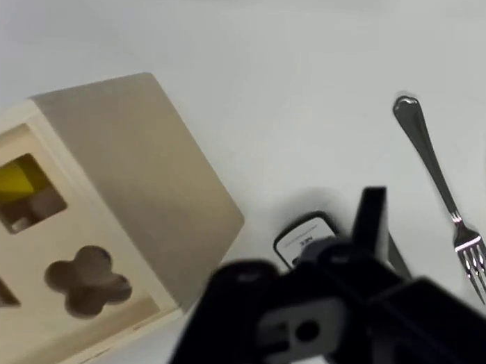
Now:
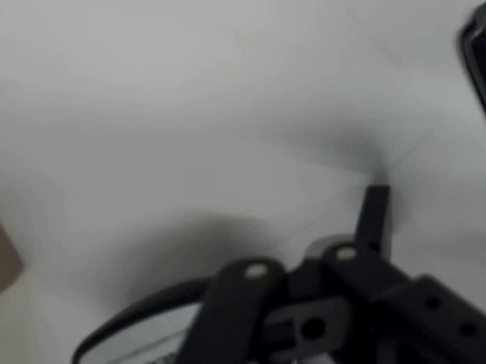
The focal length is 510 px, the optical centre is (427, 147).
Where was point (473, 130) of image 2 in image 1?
[404, 142]
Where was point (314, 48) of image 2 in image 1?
[342, 122]
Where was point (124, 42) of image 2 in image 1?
[276, 131]
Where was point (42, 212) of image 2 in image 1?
[251, 196]
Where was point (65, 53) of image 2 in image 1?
[256, 138]
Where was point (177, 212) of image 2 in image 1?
[300, 189]
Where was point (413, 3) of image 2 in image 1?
[374, 101]
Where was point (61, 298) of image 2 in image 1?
[260, 229]
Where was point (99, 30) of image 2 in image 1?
[267, 128]
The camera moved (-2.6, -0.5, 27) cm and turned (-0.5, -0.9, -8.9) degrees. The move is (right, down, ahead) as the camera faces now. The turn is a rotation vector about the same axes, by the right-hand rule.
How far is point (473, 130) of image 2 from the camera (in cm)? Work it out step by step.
In image 1: (404, 142)
Lens distortion: small
Corrected for the turn = (404, 142) rotated by (0.5, 0.9, 8.9) degrees = (413, 135)
Shift in x = 413 - 473 = -60 px
Pixels from centre = 413 - 427 = -14 px
Depth = (focal length × move right - pixels from centre × move ahead) / shift = (510 × (-2.6) - (-14) × 27) / (-60) = (-1326 - (-378)) / (-60) = -948 / (-60) = 15.8 cm
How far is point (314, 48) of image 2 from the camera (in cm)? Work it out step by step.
In image 1: (342, 122)
Lens distortion: small
Corrected for the turn = (342, 122) rotated by (0.5, 0.9, 8.9) degrees = (355, 105)
Shift in y = 105 - 48 = 57 px
Pixels from centre = 105 - 147 = -42 px
Depth = (focal length × move down - pixels from centre × move ahead) / shift = (510 × (-0.5) - (-42) × 27) / 57 = (-255 - (-1134)) / 57 = 879 / 57 = 15.4 cm
